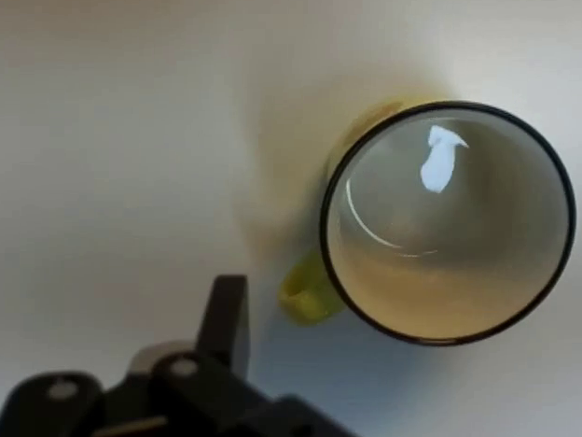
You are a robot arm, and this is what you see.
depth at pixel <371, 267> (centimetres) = 32.1
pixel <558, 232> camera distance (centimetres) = 26.1
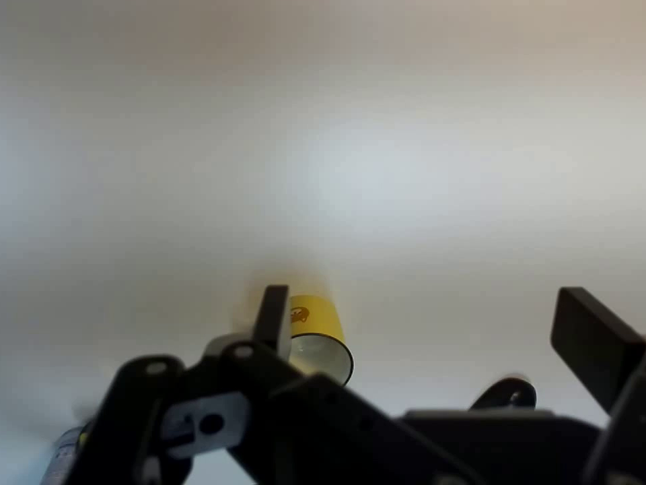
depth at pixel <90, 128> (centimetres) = 47.2
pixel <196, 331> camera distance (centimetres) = 59.8
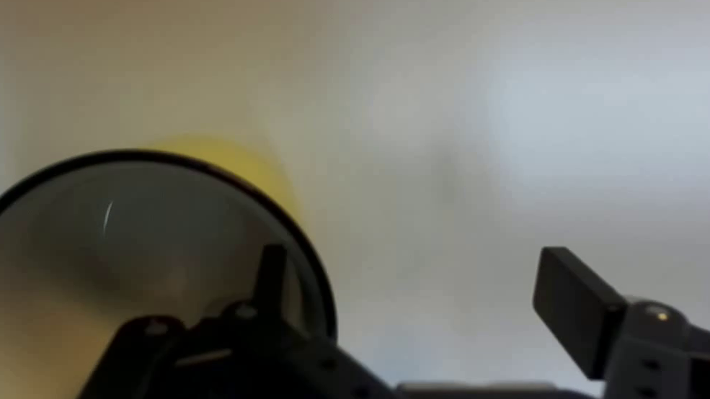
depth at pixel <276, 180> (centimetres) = 20.4
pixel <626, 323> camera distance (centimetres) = 11.9
